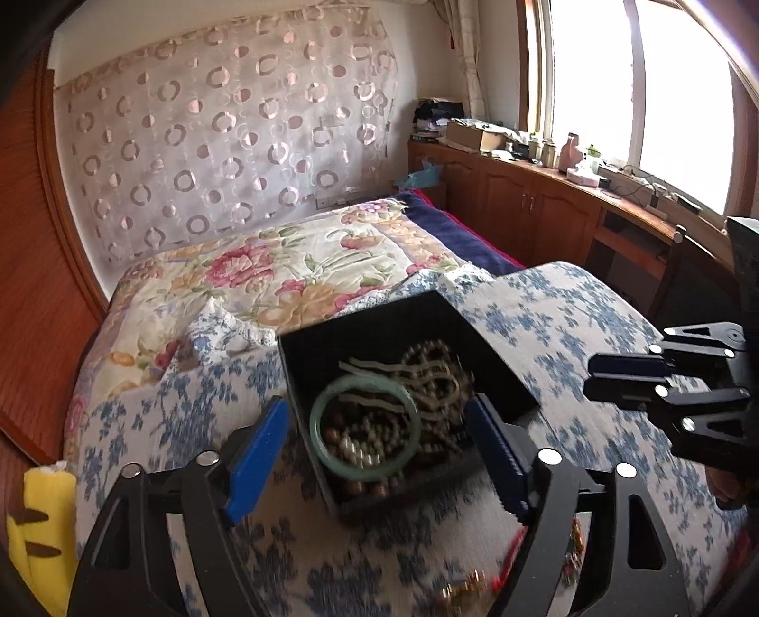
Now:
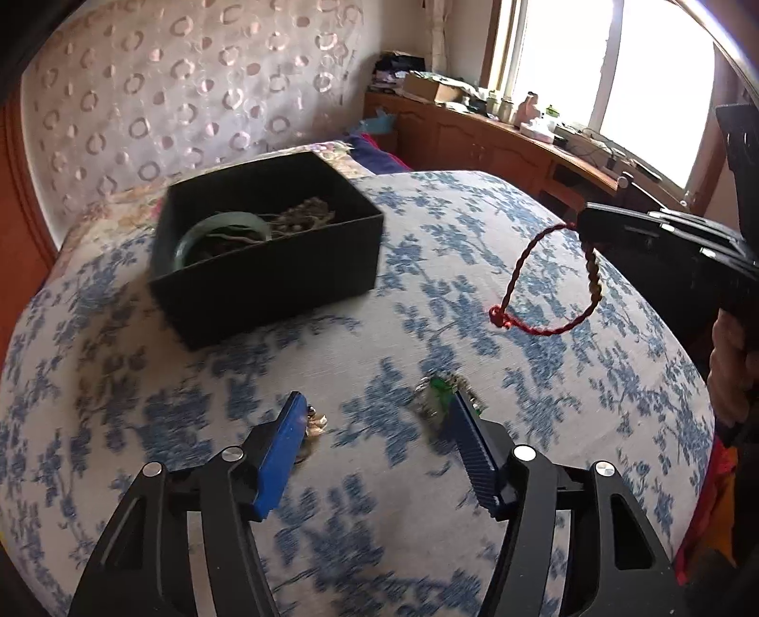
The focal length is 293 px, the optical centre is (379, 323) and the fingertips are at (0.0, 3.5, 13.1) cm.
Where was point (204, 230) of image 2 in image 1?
[336, 392]
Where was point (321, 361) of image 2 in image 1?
[477, 530]
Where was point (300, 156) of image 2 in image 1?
[423, 298]
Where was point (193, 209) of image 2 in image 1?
[312, 357]
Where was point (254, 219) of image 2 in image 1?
[391, 383]
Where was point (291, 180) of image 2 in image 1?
[411, 322]
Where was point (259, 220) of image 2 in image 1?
[395, 384]
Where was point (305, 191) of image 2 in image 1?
[426, 331]
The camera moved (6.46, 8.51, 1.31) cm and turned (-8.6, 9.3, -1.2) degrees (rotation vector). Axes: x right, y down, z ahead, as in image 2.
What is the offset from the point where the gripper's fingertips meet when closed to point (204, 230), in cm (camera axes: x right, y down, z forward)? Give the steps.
Match in image 1: (336, 392)
Lens distortion: too large to triangulate
Estimated depth: about 17.6 cm
Right of the camera: about -12.6 cm
Down from the camera: about -6.7 cm
From the fingertips = (right, down, depth) - fingertips = (-12.6, -6.7, 17.6) - (0.0, 3.5, 13.1) = (-12.6, -10.2, 4.5) cm
Between the fingers? no
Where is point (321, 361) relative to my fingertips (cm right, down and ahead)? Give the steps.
Match in image 1: (477, 530)
Lens distortion: too large to triangulate
Estimated depth: about 15.4 cm
Right of the camera = (x - centre x) * depth / focal length = (321 - 379) * 15.4 / 293 = -3.0 cm
Down from the camera = (y - centre y) * depth / focal length = (361 - 323) * 15.4 / 293 = 2.0 cm
From the fingertips = (right, down, depth) - fingertips = (-3.0, 2.0, 15.4) - (0.0, 3.5, 13.1) = (-3.0, -1.5, 2.3) cm
Between the fingers? no
